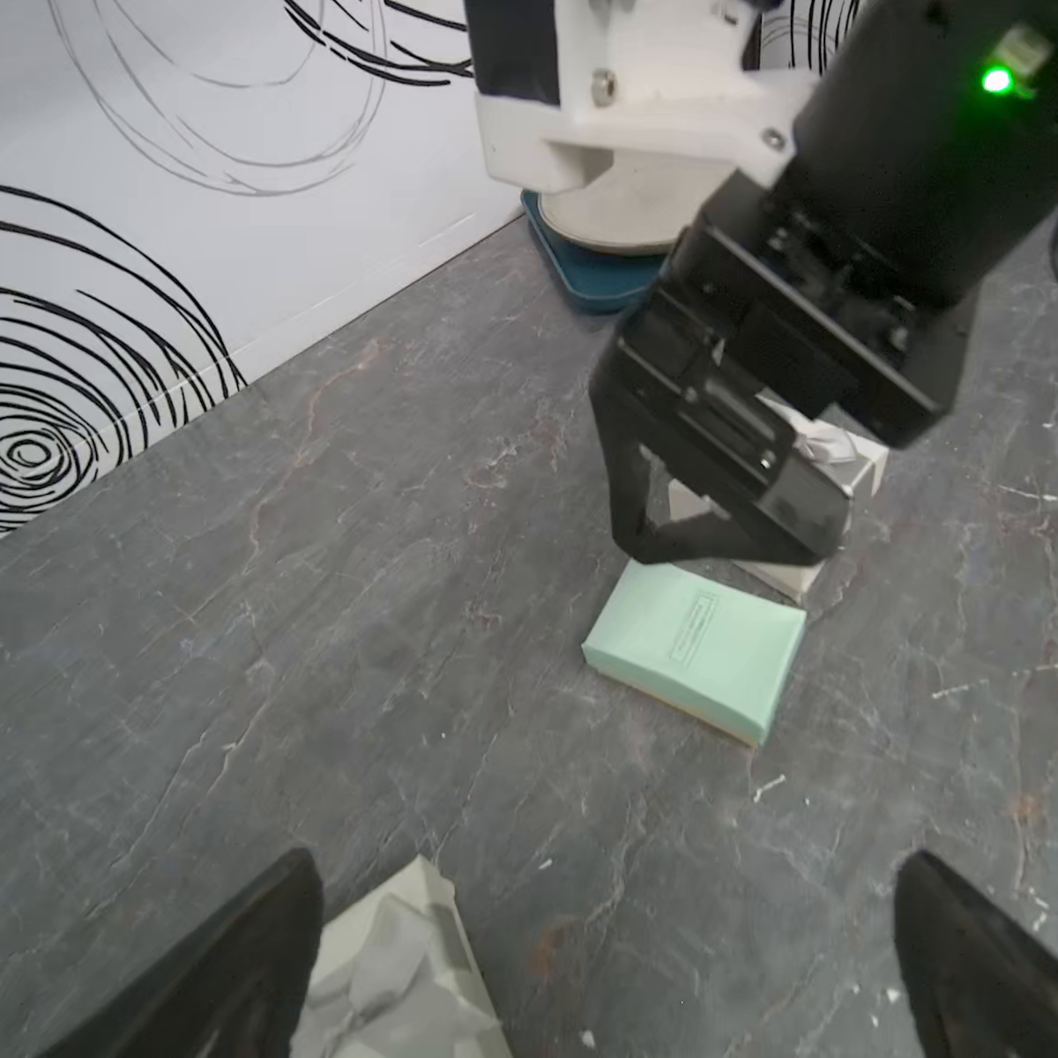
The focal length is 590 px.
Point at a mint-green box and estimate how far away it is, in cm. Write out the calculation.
Pixel: (689, 641)
Opposite edges: (599, 615), (785, 680)
Span in pixels = sqrt((785 - 599)^2 + (680 - 615)^2) = 197 px
True span ≈ 8.0 cm
Depth = focal length * true span / span in pixels = 590 * 8.0 / 197 = 24.0 cm
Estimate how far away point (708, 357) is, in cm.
13.5
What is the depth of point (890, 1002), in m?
0.192
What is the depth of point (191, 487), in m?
0.399
